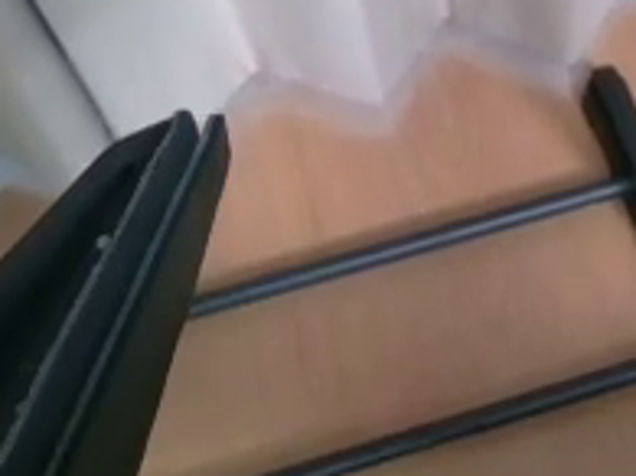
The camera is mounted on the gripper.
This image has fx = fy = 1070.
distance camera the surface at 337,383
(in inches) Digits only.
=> 35.1
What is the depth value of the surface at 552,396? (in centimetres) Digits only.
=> 83.7
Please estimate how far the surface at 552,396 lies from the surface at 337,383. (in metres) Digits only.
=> 0.176
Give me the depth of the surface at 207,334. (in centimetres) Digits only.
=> 93.3
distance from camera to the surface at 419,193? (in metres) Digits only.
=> 0.965
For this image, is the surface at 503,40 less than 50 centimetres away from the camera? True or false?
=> false
